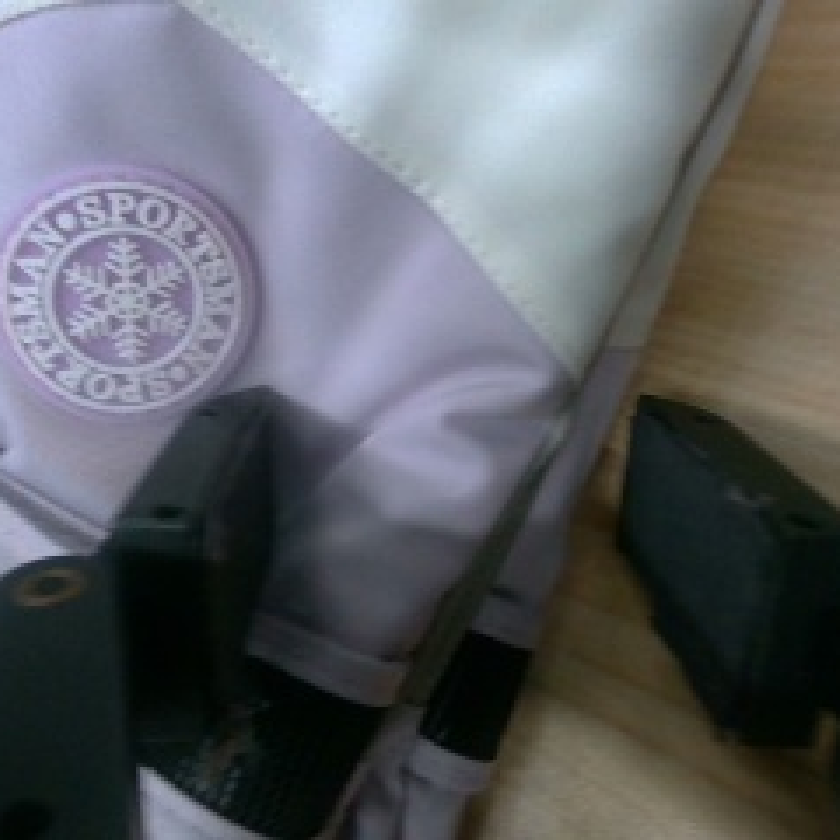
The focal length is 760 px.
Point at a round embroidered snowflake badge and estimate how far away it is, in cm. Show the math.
Position in the image: (124, 288)
Opposite edges: (3, 325), (248, 264)
Apparent size = sqrt((248 - 3)^2 + (325 - 264)^2) = 252 px
Physical size: about 3.2 cm
Distance = focal length * physical size / apparent size = 760 * 3.2 / 252 = 9.7 cm
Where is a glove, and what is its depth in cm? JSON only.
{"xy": [341, 201], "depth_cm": 8.7}
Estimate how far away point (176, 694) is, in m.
0.072
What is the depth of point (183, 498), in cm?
7.3
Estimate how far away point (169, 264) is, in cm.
8.9
